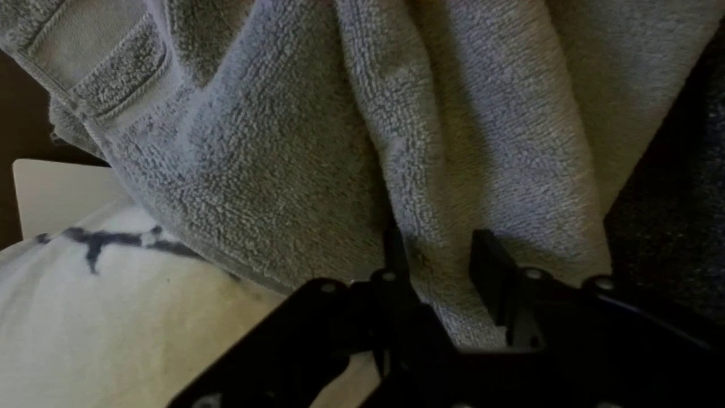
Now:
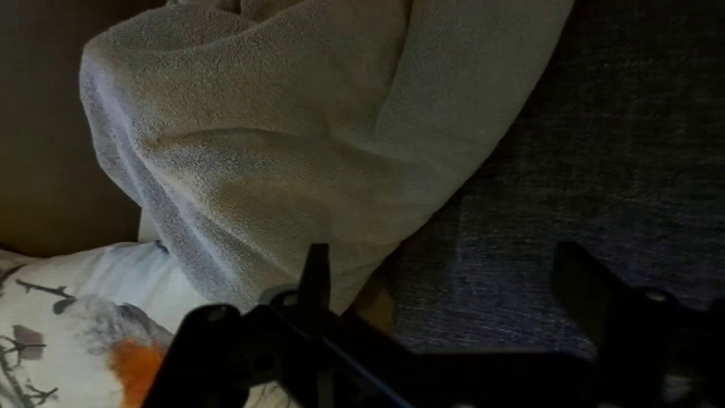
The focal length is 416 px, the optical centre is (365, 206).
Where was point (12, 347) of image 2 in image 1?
out of view
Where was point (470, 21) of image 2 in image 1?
out of view
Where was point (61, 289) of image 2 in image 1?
out of view
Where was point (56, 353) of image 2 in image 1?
out of view
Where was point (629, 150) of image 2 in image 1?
out of view
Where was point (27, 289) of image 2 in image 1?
out of view
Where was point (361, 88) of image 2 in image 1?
out of view
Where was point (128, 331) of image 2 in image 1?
out of view
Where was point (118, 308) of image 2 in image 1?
out of view
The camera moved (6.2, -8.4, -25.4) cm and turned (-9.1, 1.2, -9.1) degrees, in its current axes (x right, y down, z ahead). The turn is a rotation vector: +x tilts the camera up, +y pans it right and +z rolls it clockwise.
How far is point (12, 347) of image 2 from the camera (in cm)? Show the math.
Match in image 1: out of view, so can't triangulate
Depth by eye ≈ 44.7 cm
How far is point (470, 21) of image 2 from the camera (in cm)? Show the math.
Match in image 1: out of view, so can't triangulate
Depth by eye ≈ 35.2 cm
